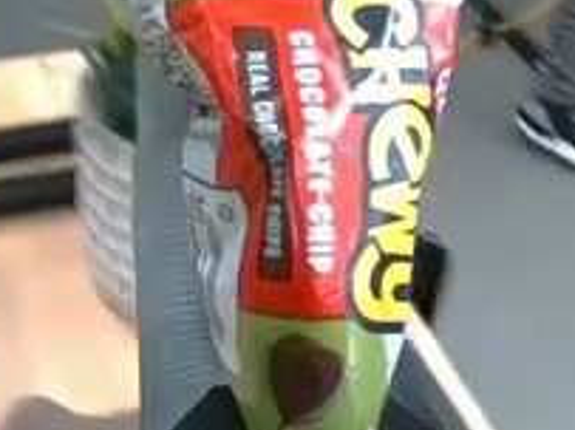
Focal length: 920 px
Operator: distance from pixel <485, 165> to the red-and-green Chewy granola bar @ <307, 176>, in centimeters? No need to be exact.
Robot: It comes to 219 cm.
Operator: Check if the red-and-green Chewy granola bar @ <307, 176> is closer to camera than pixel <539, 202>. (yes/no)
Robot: yes
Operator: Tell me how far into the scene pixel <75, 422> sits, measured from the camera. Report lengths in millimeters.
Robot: That's 477 mm.
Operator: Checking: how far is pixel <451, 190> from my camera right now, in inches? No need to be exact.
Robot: 84 in from the camera.
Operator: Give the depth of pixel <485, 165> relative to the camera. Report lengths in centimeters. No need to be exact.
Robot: 223 cm.
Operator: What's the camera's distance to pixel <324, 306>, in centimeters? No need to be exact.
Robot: I'd estimate 9 cm.
